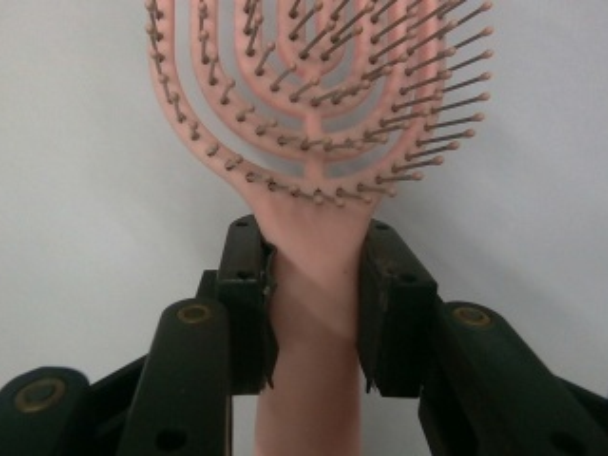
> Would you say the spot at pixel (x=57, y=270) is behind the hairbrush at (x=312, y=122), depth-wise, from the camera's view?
Yes
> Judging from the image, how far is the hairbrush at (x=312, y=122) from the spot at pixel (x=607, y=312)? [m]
~0.148 meters
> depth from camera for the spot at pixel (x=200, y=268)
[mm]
~150 millimeters
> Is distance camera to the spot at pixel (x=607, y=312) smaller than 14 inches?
Yes
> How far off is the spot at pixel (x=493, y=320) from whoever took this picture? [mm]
~70 millimeters
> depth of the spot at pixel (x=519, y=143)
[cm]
~17.0 centimeters
